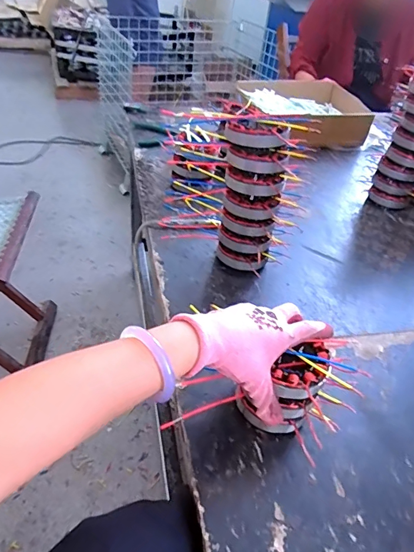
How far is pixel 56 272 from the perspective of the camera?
5.214 ft

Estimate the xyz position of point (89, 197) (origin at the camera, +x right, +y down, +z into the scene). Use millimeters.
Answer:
(-504, -337, 1844)

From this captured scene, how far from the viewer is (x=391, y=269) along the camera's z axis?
76.6 centimetres

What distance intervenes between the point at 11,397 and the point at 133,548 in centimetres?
17.2

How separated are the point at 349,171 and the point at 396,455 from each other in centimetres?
75.6

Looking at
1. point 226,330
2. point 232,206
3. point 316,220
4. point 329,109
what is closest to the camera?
point 226,330

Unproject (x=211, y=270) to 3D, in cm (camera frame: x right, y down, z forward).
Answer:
(0.7, -0.9, 69.8)

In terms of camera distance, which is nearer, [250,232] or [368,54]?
[250,232]

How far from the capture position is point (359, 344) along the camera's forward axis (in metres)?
0.600

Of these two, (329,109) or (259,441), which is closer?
(259,441)

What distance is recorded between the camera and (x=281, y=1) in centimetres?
223.7

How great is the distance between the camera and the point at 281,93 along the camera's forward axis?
1250 mm

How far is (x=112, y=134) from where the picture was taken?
2162 millimetres

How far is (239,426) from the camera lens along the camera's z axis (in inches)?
19.07

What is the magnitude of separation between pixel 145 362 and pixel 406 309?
48.5 centimetres

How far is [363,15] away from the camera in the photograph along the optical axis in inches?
57.21

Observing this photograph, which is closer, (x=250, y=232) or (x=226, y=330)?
(x=226, y=330)

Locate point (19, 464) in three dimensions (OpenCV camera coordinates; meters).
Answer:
(-0.122, 0.123, 0.280)

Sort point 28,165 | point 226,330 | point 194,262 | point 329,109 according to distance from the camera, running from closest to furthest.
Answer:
point 226,330, point 194,262, point 329,109, point 28,165

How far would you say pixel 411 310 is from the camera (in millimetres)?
668

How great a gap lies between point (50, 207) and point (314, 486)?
1525mm

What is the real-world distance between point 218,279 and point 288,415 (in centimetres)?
28.4
